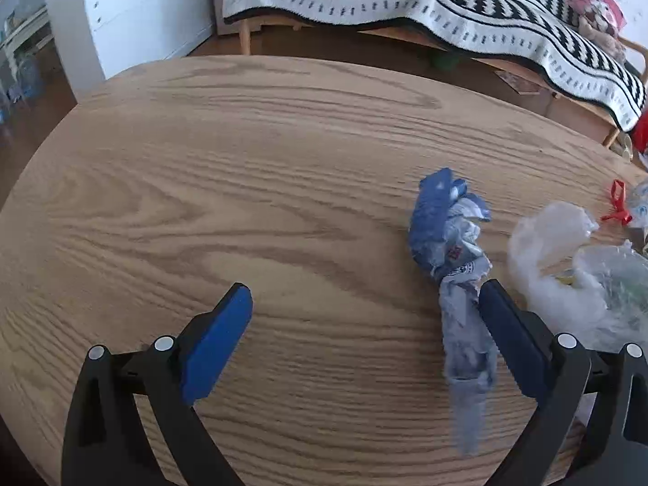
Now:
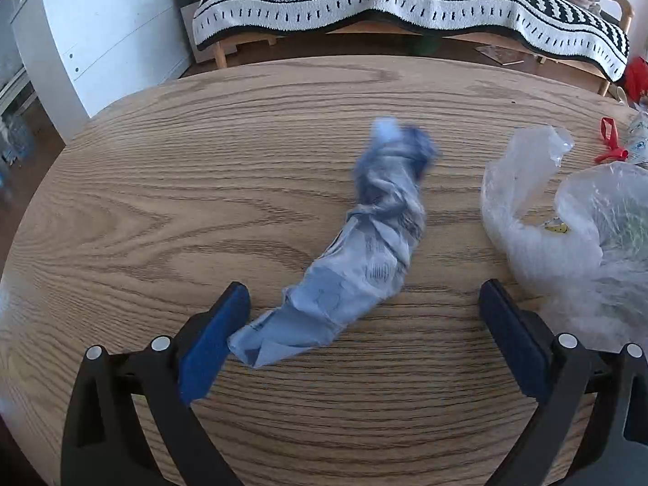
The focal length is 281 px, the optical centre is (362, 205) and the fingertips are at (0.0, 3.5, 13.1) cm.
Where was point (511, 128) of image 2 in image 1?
[534, 177]
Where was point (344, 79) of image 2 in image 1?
[389, 96]
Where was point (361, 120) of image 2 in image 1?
[404, 145]
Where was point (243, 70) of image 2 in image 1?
[284, 63]
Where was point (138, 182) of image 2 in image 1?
[165, 162]
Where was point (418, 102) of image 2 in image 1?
[457, 136]
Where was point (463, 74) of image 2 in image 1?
[497, 113]
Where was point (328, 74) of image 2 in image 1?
[373, 87]
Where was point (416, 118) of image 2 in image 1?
[453, 153]
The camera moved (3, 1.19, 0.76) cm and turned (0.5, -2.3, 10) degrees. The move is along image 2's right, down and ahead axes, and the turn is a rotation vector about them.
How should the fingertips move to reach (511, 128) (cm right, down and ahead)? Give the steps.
In image 1: (534, 177)
Lens distortion: too large to triangulate
Depth by eye ≈ 18.5 cm
Right of the camera ≈ 11.3 cm
Down from the camera ≈ -5.9 cm
From the fingertips = (right, down, depth) − fingertips = (11.3, -5.9, 18.5) − (0.0, 3.5, 13.1) = (11.3, -9.4, 5.4) cm
Between the fingers? no
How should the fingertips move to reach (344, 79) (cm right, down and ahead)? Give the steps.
In image 1: (389, 96)
Lens distortion: small
Without the rotation = (389, 96) rotated by (-0.5, 2.3, -10) degrees = (381, 94)
Parallax in x = 381 − 344 = 37 px
Pixels from centre = 381 − 362 = 19 px
Depth = (focal length × move right − pixels from centre × move ahead) / parallax = (281 × 3 − 19 × 0.76) / 37 = (843 − 14.44) / 37 = 828.56 / 37 = 22.4 cm
Right of the camera ≈ -1.5 cm
Down from the camera ≈ -10.9 cm
From the fingertips = (right, down, depth) − fingertips = (-1.5, -10.9, 22.4) − (0.0, 3.5, 13.1) = (-1.5, -14.4, 9.3) cm
Between the fingers? no
